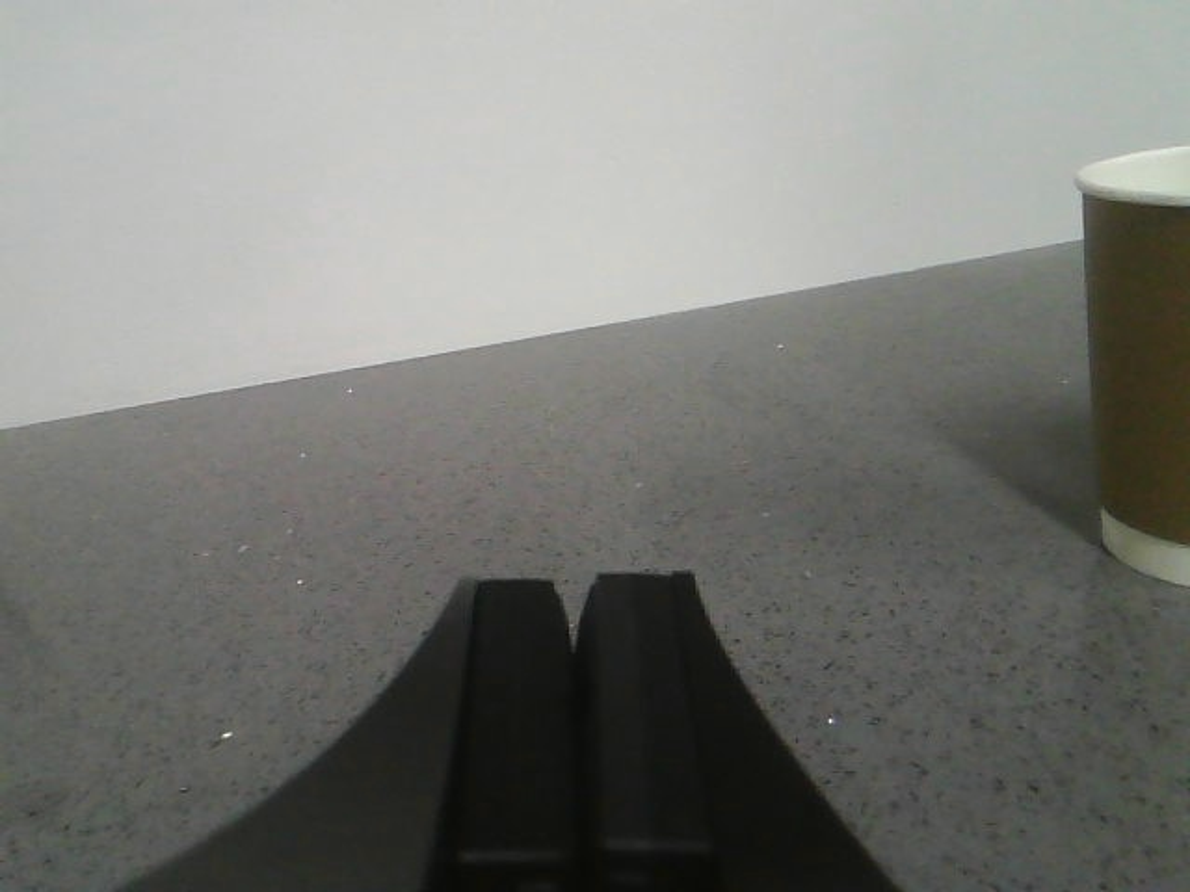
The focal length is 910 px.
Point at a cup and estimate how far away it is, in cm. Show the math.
Location: (1138, 355)
Endpoints: (1132, 155), (1132, 565)
Apparent span = 565 - 155 = 410 px
Actual span ≈ 14.1 cm
Depth = focal length × actual span / apparent span = 910 × 14.1 / 410 = 31.3 cm
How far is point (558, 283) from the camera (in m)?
0.680
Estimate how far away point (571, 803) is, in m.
0.076
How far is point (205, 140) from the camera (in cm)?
61.1
